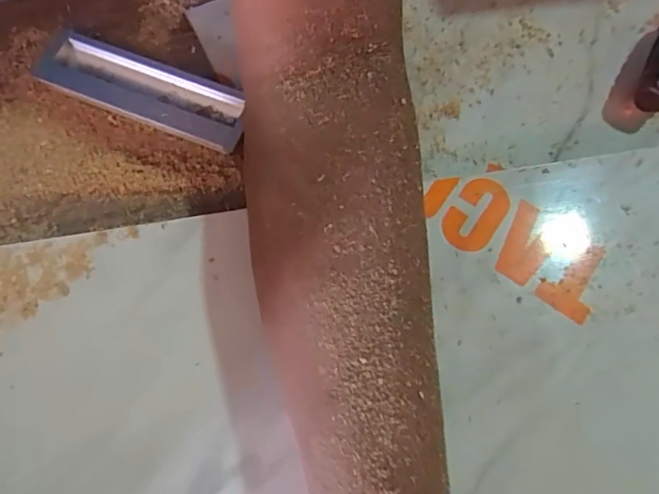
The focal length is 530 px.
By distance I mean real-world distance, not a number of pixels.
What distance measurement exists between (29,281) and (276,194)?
0.14 metres

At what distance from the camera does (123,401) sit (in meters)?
0.25

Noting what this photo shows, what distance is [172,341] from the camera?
261 millimetres

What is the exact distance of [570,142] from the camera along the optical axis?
0.33m

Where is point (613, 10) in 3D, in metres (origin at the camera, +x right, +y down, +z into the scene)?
(0.187, -0.159, 0.368)

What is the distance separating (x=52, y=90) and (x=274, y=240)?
194 mm

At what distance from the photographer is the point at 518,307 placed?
0.28 meters

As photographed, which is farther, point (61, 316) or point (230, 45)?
point (230, 45)

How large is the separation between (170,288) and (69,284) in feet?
0.17

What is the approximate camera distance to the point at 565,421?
0.26 m

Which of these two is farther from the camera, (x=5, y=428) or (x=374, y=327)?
(x=5, y=428)

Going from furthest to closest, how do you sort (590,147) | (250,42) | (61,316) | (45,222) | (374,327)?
(590,147)
(45,222)
(61,316)
(250,42)
(374,327)

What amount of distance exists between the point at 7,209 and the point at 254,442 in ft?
0.62

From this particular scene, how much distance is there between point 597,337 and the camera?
10.97 inches

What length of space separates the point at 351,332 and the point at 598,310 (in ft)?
0.48

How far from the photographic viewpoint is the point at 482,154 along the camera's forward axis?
12.82 inches

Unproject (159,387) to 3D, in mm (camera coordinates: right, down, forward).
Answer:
(-83, 68, 256)

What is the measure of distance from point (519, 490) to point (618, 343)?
9.0cm

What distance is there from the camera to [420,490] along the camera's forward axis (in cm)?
20.0

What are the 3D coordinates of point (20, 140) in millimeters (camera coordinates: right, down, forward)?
(-185, -64, 300)

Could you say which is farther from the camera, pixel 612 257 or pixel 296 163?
pixel 612 257

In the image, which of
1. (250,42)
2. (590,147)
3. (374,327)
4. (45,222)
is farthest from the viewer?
(590,147)

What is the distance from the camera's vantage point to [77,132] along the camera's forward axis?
0.30 meters
